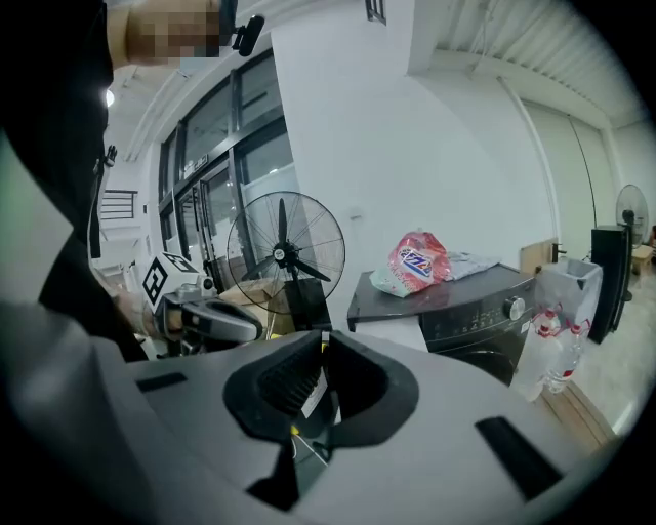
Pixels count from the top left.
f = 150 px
What depth does the camera see the point at x=346, y=167 at?
[A] 52.6 centimetres
[B] 106.8 centimetres
B
Distance of the point at x=368, y=184 from the lens?
[A] 232.5 centimetres
[B] 105.0 centimetres
[C] 156.3 centimetres
[D] 345.9 centimetres
B
Where along the depth axis is the point at x=255, y=125, counting from the camera?
[A] 248.7 centimetres
[B] 145.6 centimetres
B
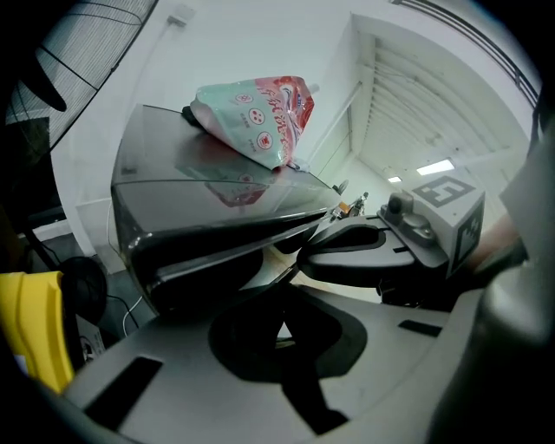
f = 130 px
What depth does the camera see the point at x=272, y=237 at?
[A] 62.5 centimetres
[B] 19.7 centimetres
[C] 35.1 centimetres
[D] 11.0 centimetres
D
Distance of the point at x=224, y=119 from the lens?
[A] 7.2 centimetres
[B] 12.5 centimetres
B
Where along the depth axis is the point at x=376, y=137, counting from the camera?
[A] 269.9 centimetres
[B] 512.2 centimetres
A
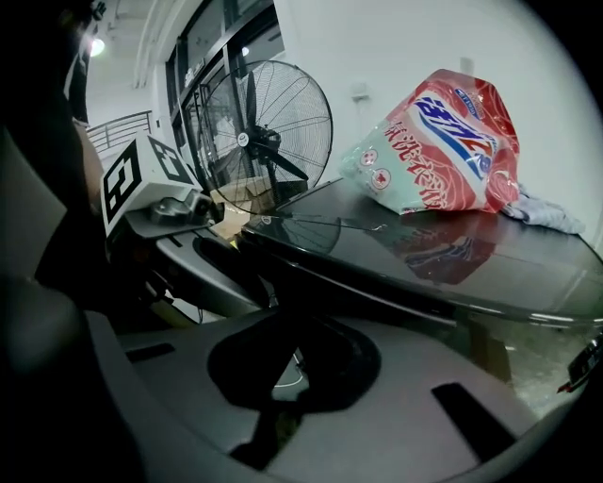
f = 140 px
What depth does the camera see the point at x=402, y=276 at?
[A] 3.1 centimetres
[B] 4.6 centimetres
[C] 6.8 centimetres
[D] 2.1 centimetres
C
Distance of the point at x=399, y=198 from the lens?
[A] 12.4 centimetres
[B] 8.8 centimetres
[C] 17.5 centimetres
A
Where along the depth axis is the point at x=421, y=173, counting from the camera?
[A] 21.2 centimetres
[B] 10.7 centimetres
B
